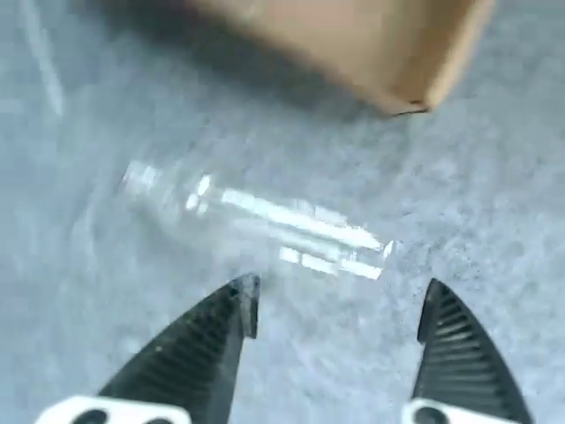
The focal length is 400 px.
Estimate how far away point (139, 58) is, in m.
0.180
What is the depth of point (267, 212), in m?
0.195
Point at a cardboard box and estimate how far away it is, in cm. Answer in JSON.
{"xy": [401, 52], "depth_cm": 18.7}
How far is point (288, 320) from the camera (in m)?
0.205
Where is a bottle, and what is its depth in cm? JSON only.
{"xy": [305, 234], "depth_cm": 19.8}
